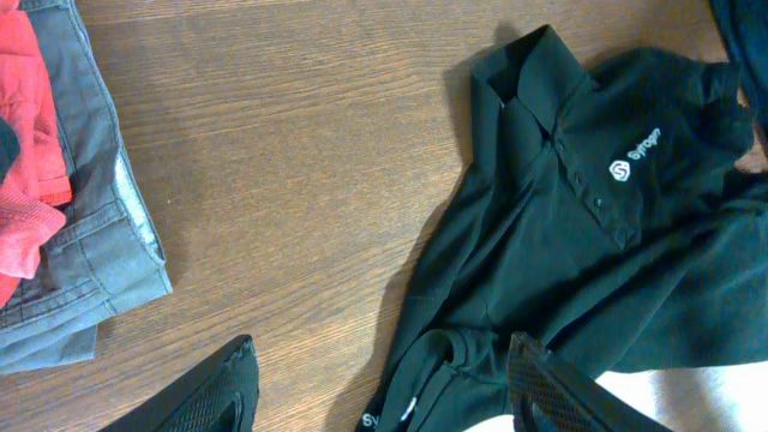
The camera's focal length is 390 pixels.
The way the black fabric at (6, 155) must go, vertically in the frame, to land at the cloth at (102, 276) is down.
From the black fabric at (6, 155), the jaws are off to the right as seen in the photo.
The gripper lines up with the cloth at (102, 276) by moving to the left.
